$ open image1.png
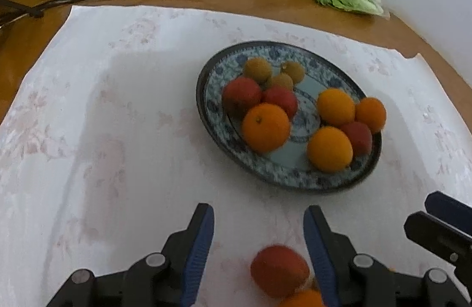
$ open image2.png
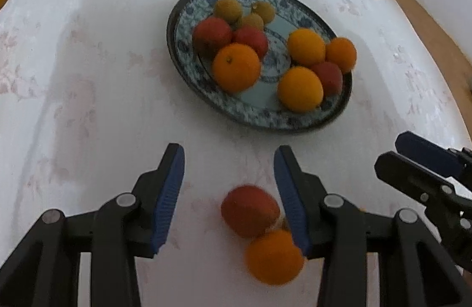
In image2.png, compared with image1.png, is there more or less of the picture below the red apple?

more

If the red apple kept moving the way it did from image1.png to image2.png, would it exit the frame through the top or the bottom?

the top

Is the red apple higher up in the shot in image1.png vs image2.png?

no

